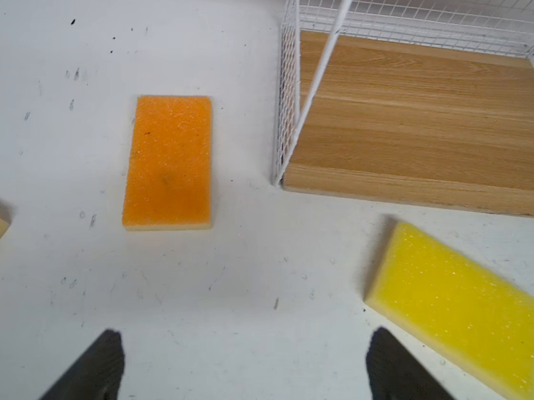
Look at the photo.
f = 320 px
**Question:** If the gripper must move away from the orange sponge @ (166, 200), should it shift left or right in this view?
**Answer:** Right

**Question:** If the image is turned a quarter turn clockwise, does the orange sponge @ (166, 200) end up higher or lower than the yellow sponge @ (450, 302)?
**Answer:** Higher

**Question:** Would nudging the camera leftward bring the yellow sponge @ (450, 302) closer to the middle of the view?
**Answer:** No

